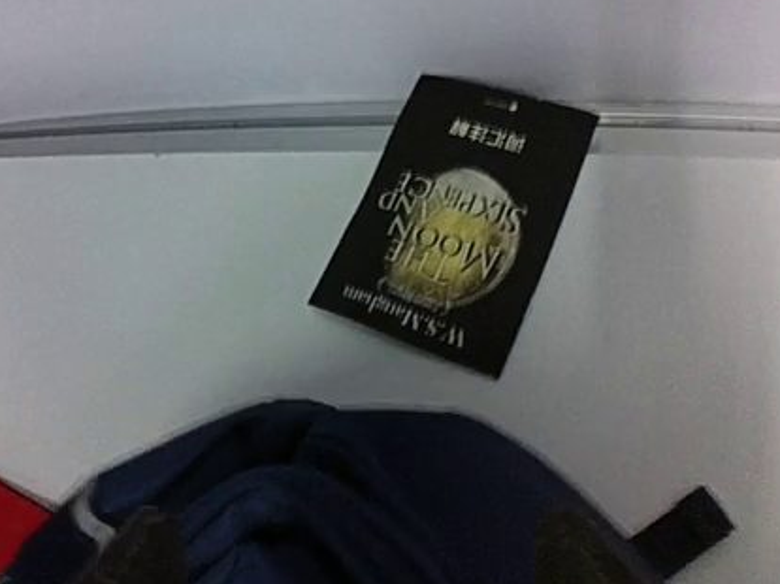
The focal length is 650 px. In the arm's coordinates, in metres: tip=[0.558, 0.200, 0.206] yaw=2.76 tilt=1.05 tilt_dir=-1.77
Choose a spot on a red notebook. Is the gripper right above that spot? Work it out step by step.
Red notebook: at (0, 517)
Spot straight below the gripper: (515, 556)
Error right in the picture ≈ -0.313 m
Error up in the picture ≈ 0.008 m
Picture right, in the arm's axes = (cos(yaw), sin(yaw)) = (cos(2.76), sin(2.76)) = (-0.928, 0.372)
Picture up, in the arm's axes = (-sin(yaw), cos(yaw)) = (-0.372, -0.928)
Move = error right × picture right + error up × picture up = -0.313 × (-0.928, 0.372) + 0.008 × (-0.372, -0.928) = (0.287, -0.124) m
Target = tip + move = (0.558, 0.200) + (0.287, -0.124) = (0.845, 0.076) m
Length of the move = √(0.287² + (-0.124)²) = 0.313 m
Lined up (within 0.02 m)? 0.313 ≥ 0.02, so no
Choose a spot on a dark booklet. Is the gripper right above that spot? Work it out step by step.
Dark booklet: at (441, 257)
Spot straight below the gripper: (515, 556)
Error right in the picture ≈ -0.024 m
Error up in the picture ≈ 0.150 m
Picture right, in the arm's axes = (cos(yaw), sin(yaw)) = (cos(2.76), sin(2.76)) = (-0.928, 0.372)
Picture up, in the arm's axes = (-sin(yaw), cos(yaw)) = (-0.372, -0.928)
Move = error right × picture right + error up × picture up = -0.024 × (-0.928, 0.372) + 0.150 × (-0.372, -0.928) = (-0.034, -0.148) m
Target = tip + move = (0.558, 0.200) + (-0.034, -0.148) = (0.524, 0.052) m
Length of the move = √((-0.034)² + (-0.148)²) = 0.152 m
Lined up (within 0.02 m)? 0.152 ≥ 0.02, so no
